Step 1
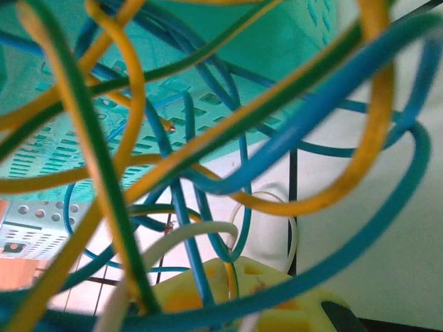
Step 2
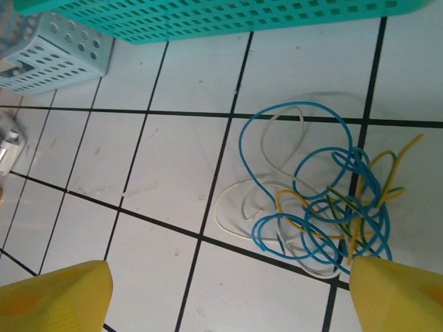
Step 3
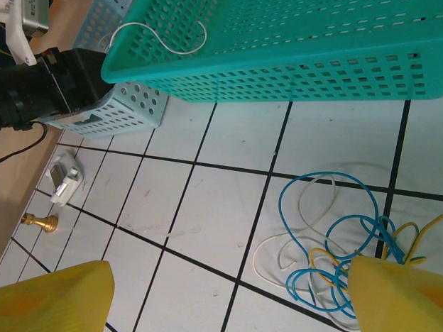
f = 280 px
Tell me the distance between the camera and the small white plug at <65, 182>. 0.441 m.
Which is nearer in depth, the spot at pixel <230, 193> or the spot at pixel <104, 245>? The spot at pixel <230, 193>.
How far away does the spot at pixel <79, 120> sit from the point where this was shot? 0.378 m.
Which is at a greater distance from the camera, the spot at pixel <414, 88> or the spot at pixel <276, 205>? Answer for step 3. The spot at pixel <276, 205>.
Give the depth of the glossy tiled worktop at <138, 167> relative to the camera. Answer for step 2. 0.271 m.
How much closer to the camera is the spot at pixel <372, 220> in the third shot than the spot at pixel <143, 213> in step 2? 0.064 m.
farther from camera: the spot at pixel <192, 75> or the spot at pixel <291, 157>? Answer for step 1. The spot at pixel <291, 157>.
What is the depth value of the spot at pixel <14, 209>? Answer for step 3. 0.600 m.
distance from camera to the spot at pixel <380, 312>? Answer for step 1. 0.074 m.
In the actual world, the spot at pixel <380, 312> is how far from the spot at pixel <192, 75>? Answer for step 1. 0.083 m.
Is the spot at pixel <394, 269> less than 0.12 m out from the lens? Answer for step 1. Yes.
